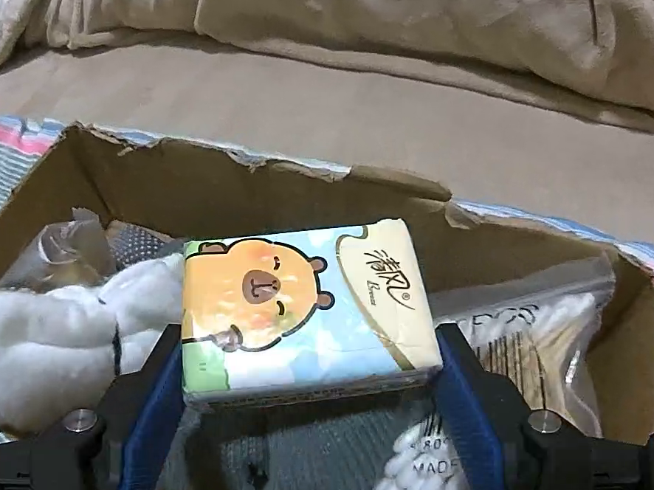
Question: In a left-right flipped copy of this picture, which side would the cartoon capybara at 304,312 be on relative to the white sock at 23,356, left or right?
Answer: Left.

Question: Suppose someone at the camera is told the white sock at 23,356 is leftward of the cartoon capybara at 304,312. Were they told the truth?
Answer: Yes.

